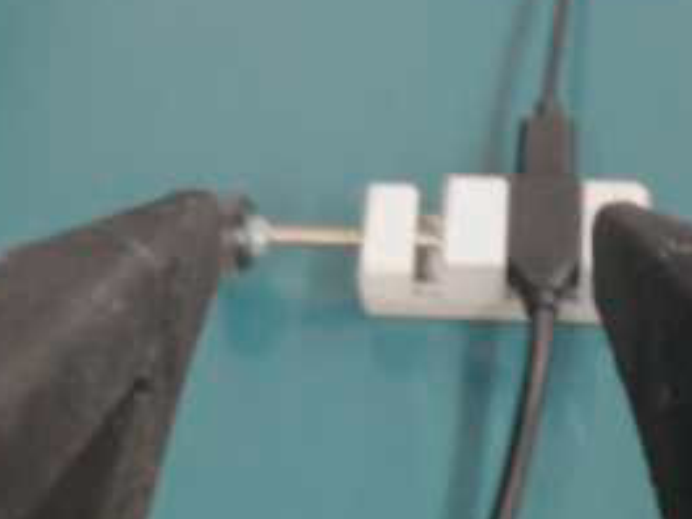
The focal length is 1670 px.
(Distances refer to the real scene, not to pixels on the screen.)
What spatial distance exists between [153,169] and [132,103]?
21 millimetres

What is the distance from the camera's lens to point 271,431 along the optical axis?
352 millimetres

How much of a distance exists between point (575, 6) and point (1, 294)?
32.0 centimetres

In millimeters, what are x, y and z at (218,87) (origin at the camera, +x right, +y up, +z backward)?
(-31, 41, -403)

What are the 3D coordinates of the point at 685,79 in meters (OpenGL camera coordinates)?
(0.081, 0.043, -0.395)

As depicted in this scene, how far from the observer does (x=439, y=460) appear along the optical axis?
0.346 m

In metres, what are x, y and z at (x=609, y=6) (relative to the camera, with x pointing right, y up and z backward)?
(0.065, 0.062, -0.410)

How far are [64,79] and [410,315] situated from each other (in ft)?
0.359

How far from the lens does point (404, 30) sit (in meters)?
0.410

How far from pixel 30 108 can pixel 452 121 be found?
10.2cm

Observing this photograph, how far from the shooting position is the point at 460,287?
1.151ft

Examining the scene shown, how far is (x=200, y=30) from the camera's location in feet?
1.358

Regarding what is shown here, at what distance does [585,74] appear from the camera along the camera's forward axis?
1.305 feet

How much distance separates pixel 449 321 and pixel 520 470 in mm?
45

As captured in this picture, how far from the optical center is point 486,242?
0.347 meters

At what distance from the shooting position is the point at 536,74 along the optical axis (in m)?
0.399

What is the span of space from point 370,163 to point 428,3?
5.2 centimetres

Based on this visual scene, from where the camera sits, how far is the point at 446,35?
40.8 centimetres
